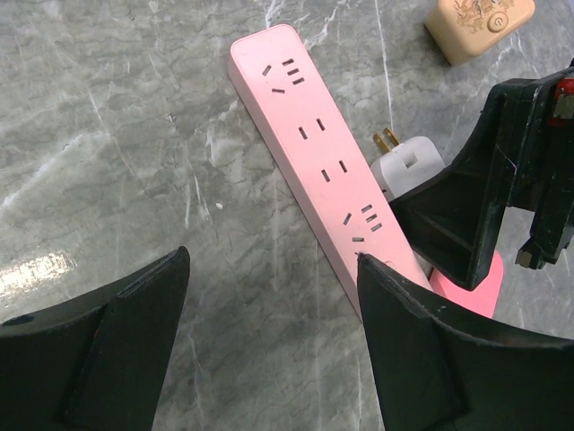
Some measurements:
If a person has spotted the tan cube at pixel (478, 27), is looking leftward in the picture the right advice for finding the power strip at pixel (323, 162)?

yes

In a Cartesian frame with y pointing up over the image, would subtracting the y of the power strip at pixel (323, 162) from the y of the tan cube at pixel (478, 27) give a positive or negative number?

positive

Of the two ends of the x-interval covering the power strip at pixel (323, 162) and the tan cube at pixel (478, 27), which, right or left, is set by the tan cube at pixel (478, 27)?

right

